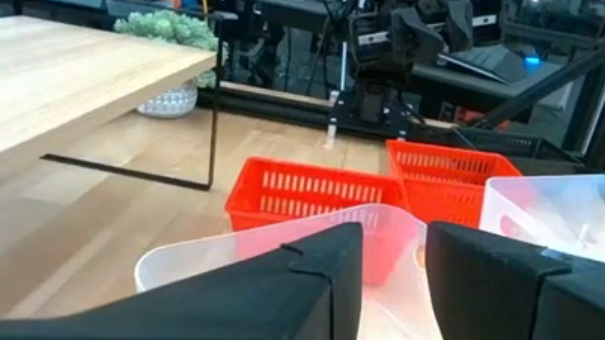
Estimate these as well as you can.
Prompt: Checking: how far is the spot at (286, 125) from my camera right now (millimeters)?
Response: 802 mm

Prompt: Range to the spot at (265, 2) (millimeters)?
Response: 1197 mm

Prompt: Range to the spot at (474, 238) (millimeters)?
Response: 82 mm

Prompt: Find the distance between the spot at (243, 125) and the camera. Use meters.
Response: 0.768 m

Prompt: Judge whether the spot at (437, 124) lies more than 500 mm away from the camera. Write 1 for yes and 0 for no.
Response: 1

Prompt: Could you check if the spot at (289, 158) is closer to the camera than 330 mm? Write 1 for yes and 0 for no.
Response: 0

